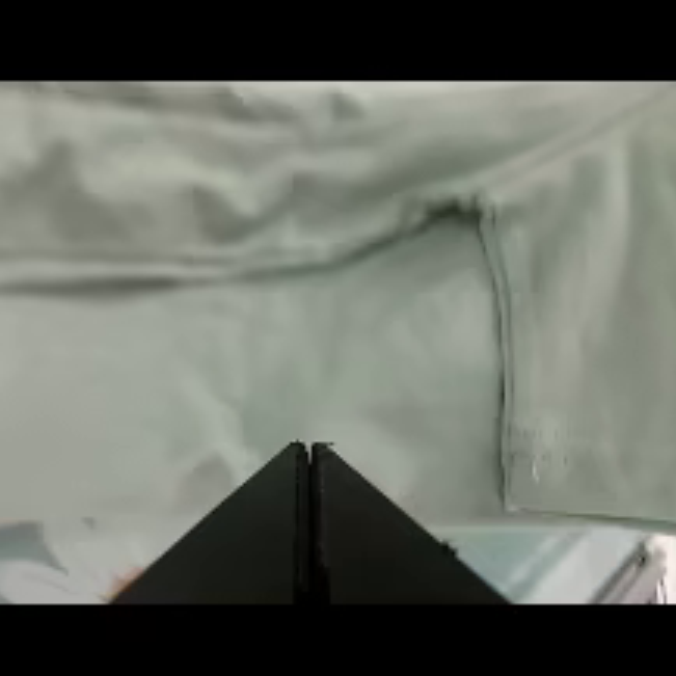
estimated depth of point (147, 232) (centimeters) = 26
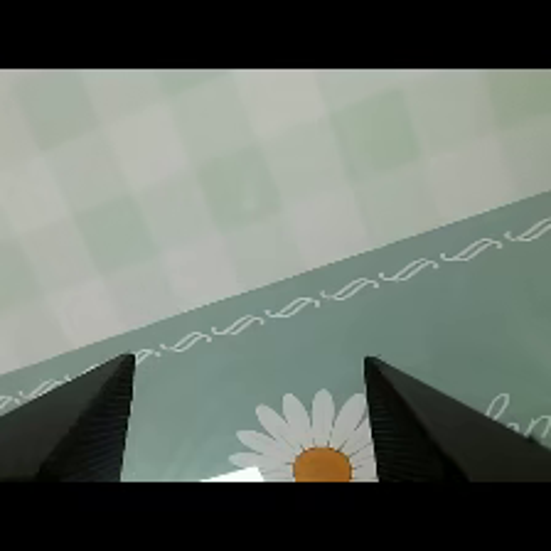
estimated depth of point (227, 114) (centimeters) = 32
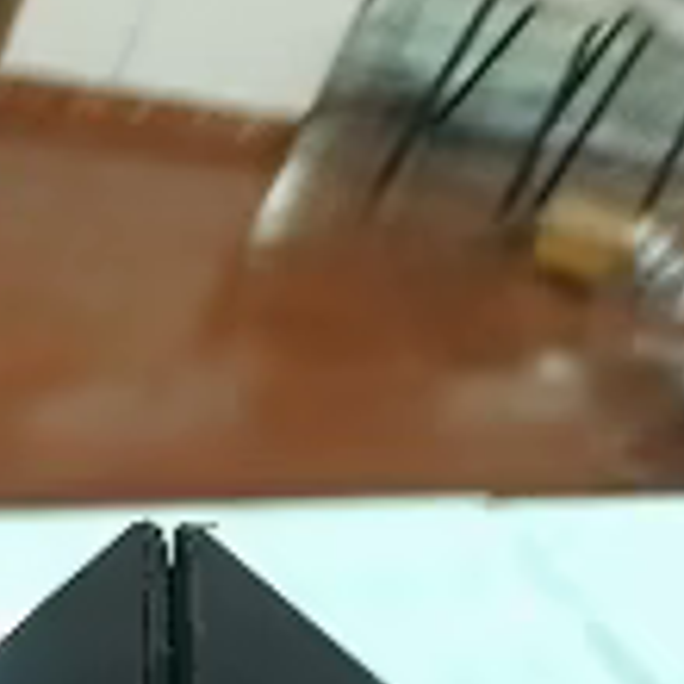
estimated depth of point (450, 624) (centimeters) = 98
